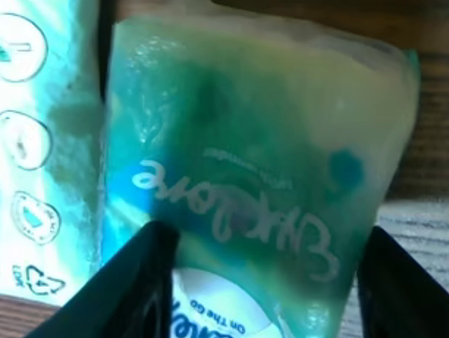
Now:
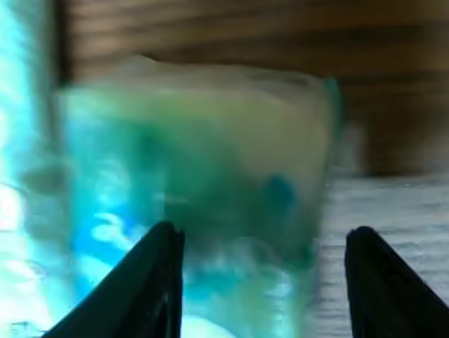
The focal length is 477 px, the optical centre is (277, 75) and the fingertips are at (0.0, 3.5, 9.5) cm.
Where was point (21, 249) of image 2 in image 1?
[38, 189]
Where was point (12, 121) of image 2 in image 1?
[49, 48]
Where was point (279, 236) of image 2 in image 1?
[336, 218]
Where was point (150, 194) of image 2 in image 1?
[200, 148]
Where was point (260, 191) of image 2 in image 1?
[324, 165]
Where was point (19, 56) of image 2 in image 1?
out of view
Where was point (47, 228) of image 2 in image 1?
[69, 171]
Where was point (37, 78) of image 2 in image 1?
[81, 4]
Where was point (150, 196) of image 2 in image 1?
[200, 150]
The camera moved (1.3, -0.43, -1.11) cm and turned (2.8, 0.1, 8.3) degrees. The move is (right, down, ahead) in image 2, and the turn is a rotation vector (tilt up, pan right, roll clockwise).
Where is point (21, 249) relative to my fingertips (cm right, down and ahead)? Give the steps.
Same point in image 1: (38, 189)
Lens distortion: small
With the camera's turn undone = (38, 189) rotated by (-2.8, -0.1, -8.3) degrees = (54, 248)
Parallax in x = 54 - 21 = 33 px
Pixels from centre = 54 - 277 = -223 px
Depth = (focal length * move right - pixels from centre * move ahead) / parallax = (477 * 1.3 - (-223) * (-1.11)) / 33 = (620.1 - 247.53) / 33 = 372.57 / 33 = 11.3 cm
Right of the camera = (x - centre x) * depth / focal length = (21 - 277) * 11.3 / 477 = -6.1 cm
Down from the camera = (y - centre y) * depth / focal length = (249 - 75) * 11.3 / 477 = 4.1 cm
Offset = (right, down, depth) - fingertips = (-6.1, 4.1, 11.3) - (0.0, 3.5, 9.5) = (-6.1, 0.6, 1.8) cm
Would the fingertips close on that exact spot? no
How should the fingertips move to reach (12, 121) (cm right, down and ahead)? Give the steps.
Same point in image 1: (49, 48)
Lens distortion: small
With the camera's turn undone = (49, 48) rotated by (-2.8, -0.1, -8.3) degrees = (48, 105)
Parallax in x = 48 - 12 = 36 px
Pixels from centre = 48 - 277 = -229 px
Depth = (focal length * move right - pixels from centre * move ahead) / parallax = (477 * 1.3 - (-229) * (-1.11)) / 36 = (620.1 - 254.19) / 36 = 365.91 / 36 = 10.2 cm
Right of the camera = (x - centre x) * depth / focal length = (12 - 277) * 10.2 / 477 = -5.7 cm
Down from the camera = (y - centre y) * depth / focal length = (121 - 75) * 10.2 / 477 = 1.0 cm
Offset = (right, down, depth) - fingertips = (-5.7, 1.0, 10.2) - (0.0, 3.5, 9.5) = (-5.7, -2.5, 0.7) cm
Would the fingertips close on that exact spot? no
